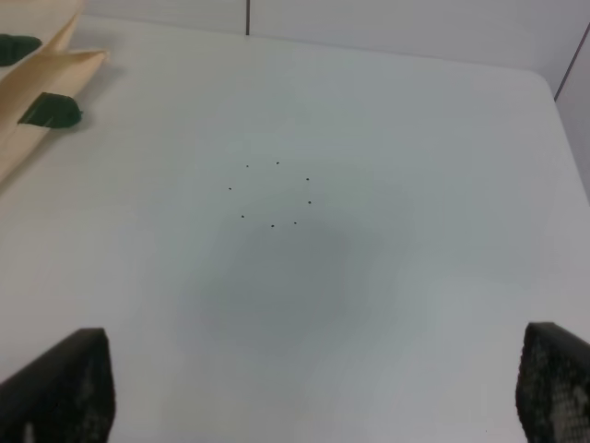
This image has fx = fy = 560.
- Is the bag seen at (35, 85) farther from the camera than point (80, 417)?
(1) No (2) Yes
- 2
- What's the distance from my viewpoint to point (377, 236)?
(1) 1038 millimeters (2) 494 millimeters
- 2
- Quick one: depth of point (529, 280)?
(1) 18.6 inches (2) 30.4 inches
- 1
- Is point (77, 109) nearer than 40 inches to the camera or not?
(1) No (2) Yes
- 2
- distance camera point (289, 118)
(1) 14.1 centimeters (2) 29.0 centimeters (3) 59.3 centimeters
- 3
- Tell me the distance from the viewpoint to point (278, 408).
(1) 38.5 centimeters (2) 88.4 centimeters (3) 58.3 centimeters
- 1
